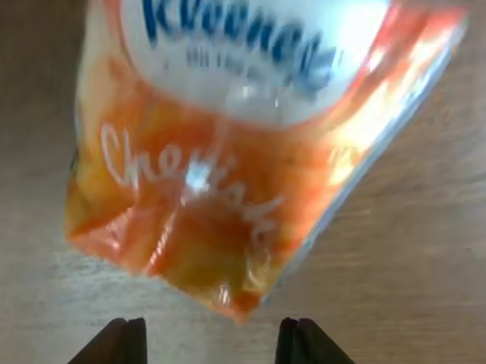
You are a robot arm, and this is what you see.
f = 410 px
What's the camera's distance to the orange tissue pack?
2.6 in
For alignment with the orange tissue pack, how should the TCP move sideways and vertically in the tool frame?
Right 0.3 in / up 2.4 in
